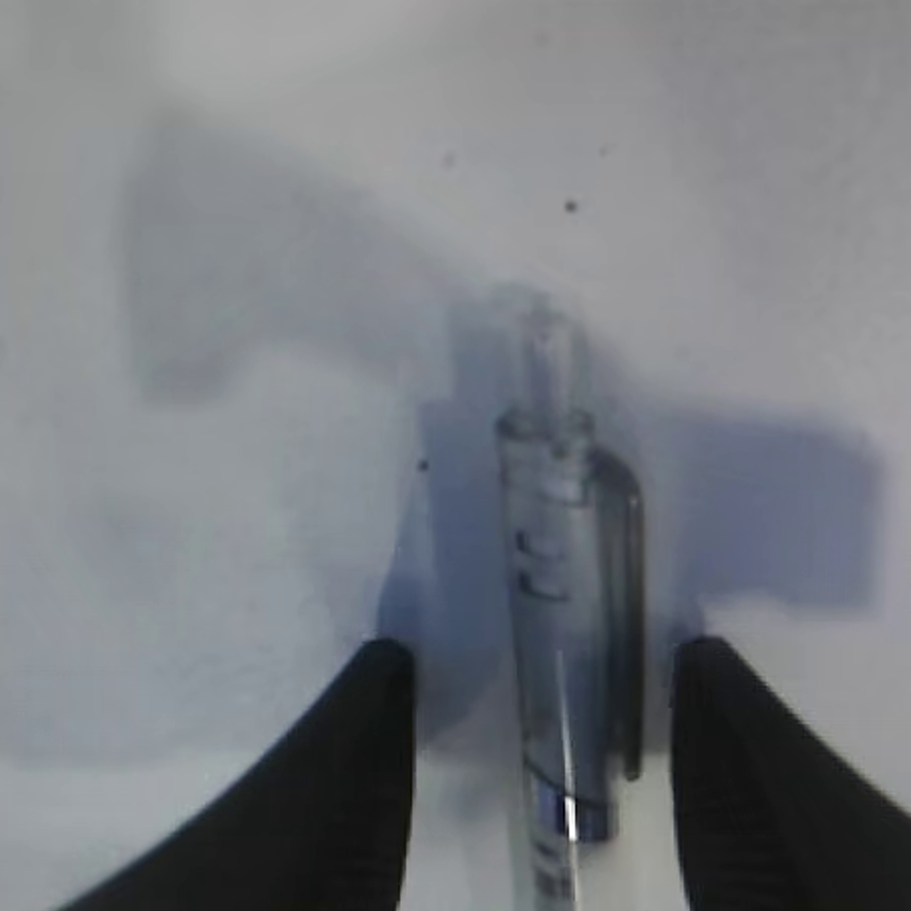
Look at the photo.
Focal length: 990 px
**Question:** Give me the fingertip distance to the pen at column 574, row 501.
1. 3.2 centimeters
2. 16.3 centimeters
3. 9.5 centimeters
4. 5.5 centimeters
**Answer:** 1

